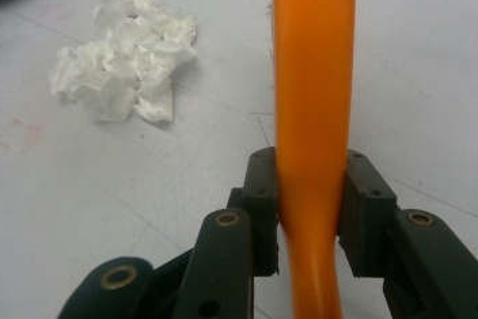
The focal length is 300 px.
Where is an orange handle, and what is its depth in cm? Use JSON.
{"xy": [313, 15], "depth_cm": 7.6}
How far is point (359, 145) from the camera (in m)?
0.168
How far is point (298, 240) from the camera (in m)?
0.092
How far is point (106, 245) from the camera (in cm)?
18.7
